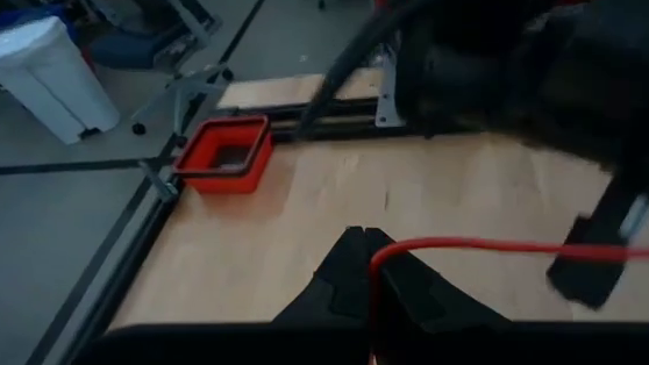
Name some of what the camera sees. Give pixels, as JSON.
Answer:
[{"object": "thin red cord", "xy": [483, 245]}]

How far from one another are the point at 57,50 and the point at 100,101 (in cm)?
35.0

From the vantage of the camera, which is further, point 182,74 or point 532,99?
point 182,74

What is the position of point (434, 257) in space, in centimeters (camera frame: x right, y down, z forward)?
(11.4, 7.8, 38.8)

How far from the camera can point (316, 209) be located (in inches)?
18.46

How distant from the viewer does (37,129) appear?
2.55 metres

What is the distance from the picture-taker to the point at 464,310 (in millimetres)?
61

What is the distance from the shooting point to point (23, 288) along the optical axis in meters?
1.60

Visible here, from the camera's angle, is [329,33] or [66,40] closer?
[66,40]

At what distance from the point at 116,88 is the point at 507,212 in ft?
9.52

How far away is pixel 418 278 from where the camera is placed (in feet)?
0.24

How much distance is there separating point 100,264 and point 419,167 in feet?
5.18

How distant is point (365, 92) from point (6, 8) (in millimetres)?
3389

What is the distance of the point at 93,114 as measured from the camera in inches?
88.55

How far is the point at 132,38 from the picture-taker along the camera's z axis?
1.83m

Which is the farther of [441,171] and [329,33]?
[329,33]

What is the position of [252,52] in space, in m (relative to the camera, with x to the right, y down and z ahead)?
(-0.481, -0.875, 2.544)

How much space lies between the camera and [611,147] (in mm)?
158
